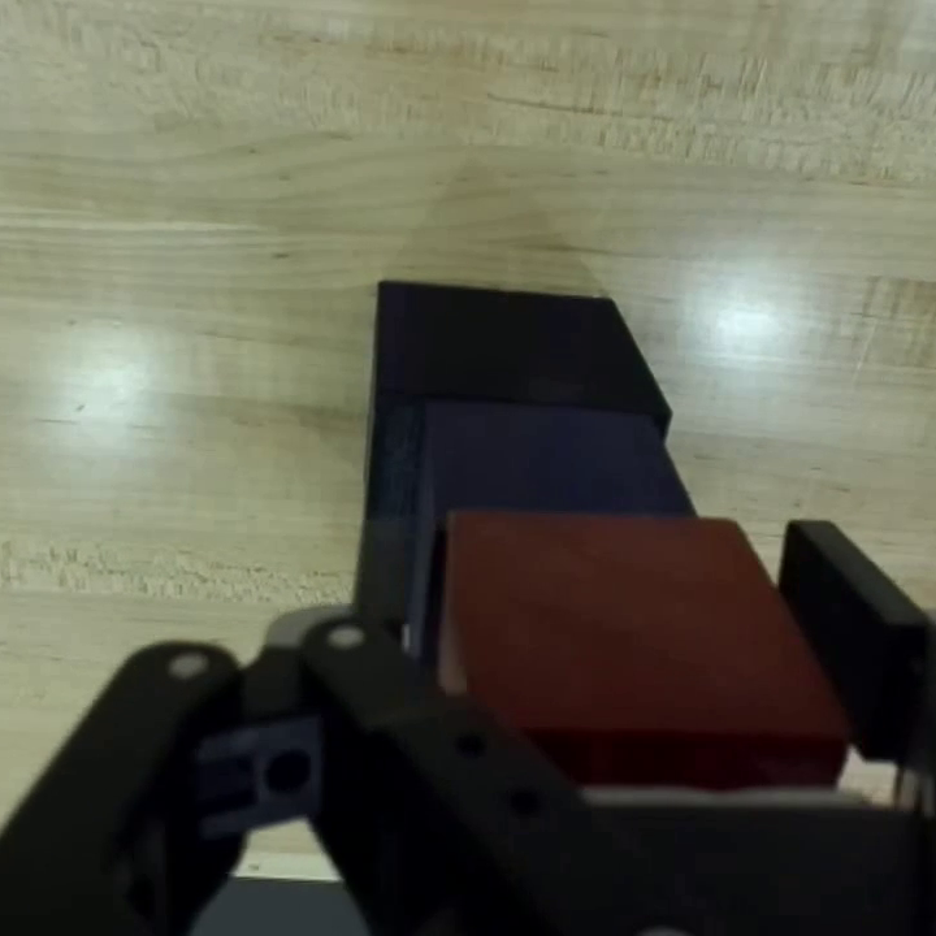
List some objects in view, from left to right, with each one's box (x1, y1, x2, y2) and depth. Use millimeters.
- black block: [374, 282, 671, 434], 231 mm
- dark blue block: [402, 402, 694, 666], 187 mm

